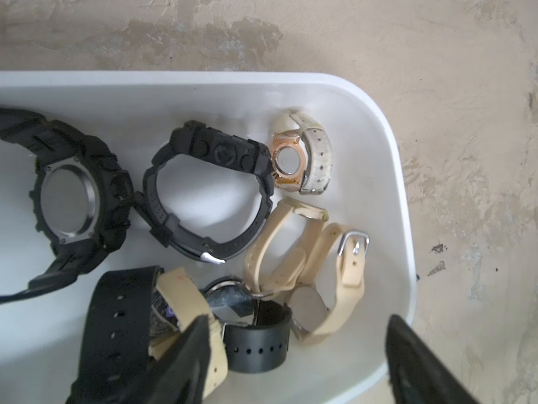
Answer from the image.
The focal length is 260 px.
Gripper needs clearance from the white tub seen at column 8, row 348. Right or left?
right
From the camera's view, to reach the watch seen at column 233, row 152, which way must the white tub seen at column 8, row 348 travel horizontally?
right
With the watch as the reference, is the white tub seen at column 8, row 348 down or up on screen?
down
